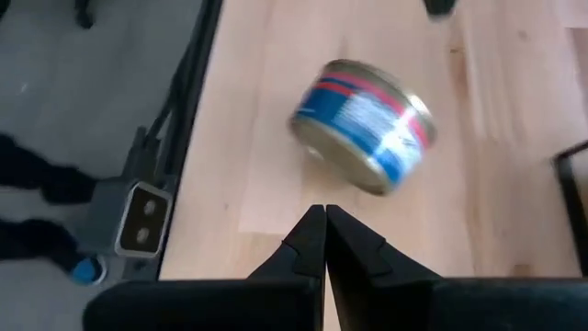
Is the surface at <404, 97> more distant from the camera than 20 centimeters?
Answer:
no
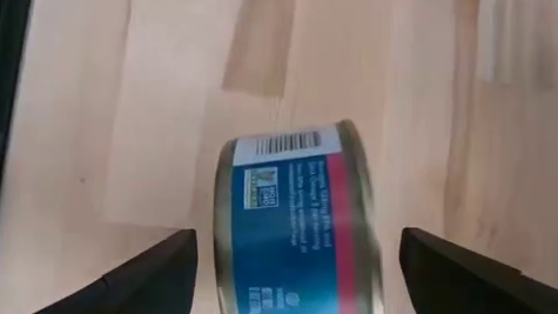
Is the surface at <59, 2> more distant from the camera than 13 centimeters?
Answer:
yes
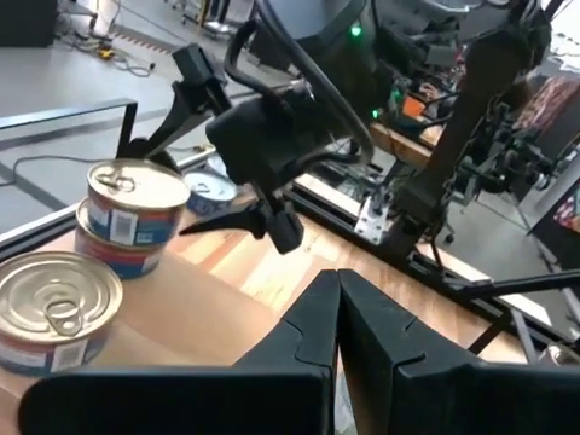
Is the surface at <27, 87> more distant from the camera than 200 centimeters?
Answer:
yes
